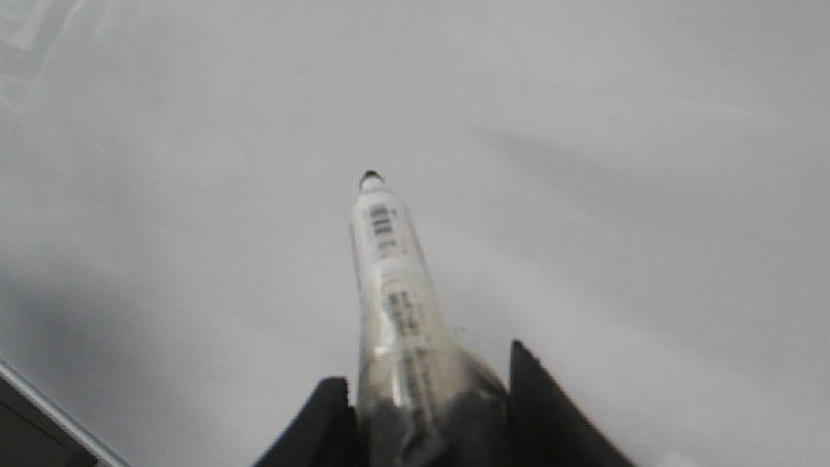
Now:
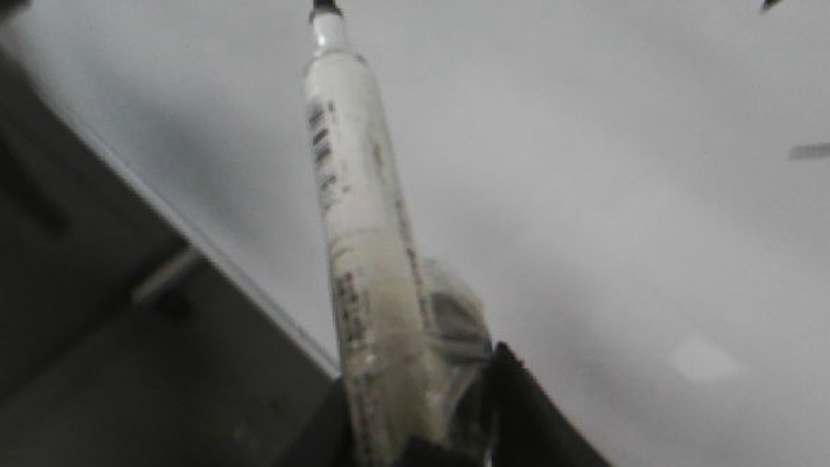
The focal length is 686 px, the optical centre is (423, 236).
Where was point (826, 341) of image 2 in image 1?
[696, 374]
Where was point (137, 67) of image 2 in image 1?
[6, 226]
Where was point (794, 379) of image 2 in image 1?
[677, 423]
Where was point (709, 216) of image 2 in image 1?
[557, 265]
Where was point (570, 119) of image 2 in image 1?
[413, 194]
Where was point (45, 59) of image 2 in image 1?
out of view
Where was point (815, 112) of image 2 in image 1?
[625, 143]
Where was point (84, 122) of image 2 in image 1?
out of view
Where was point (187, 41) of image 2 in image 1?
[50, 189]
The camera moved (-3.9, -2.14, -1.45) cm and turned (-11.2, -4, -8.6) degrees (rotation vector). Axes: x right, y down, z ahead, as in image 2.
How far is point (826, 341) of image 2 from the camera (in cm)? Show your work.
Match in image 1: (696, 374)
Lens distortion: small
Corrected for the turn = (696, 374) rotated by (11.2, 4, 8.6) degrees = (731, 283)
Parallax in x = 731 - 826 = -95 px
Pixels from centre = 731 - 423 = 308 px
Depth = (focal length × move right - pixels from centre × move ahead) / parallax = (686 × (-3.9) - 308 × (-1.45)) / (-95) = (-2675.4 - (-446.6)) / (-95) = -2228.8 / (-95) = 23.5 cm
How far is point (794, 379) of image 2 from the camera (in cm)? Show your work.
Match in image 1: (677, 423)
Lens distortion: small
Corrected for the turn = (677, 423) rotated by (11.2, 4, 8.6) degrees = (701, 327)
Parallax in x = 701 - 794 = -93 px
Pixels from centre = 701 - 423 = 278 px
Depth = (focal length × move right - pixels from centre × move ahead) / parallax = (686 × (-3.9) - 278 × (-1.45)) / (-93) = (-2675.4 - (-403.1)) / (-93) = -2272.3 / (-93) = 24.4 cm
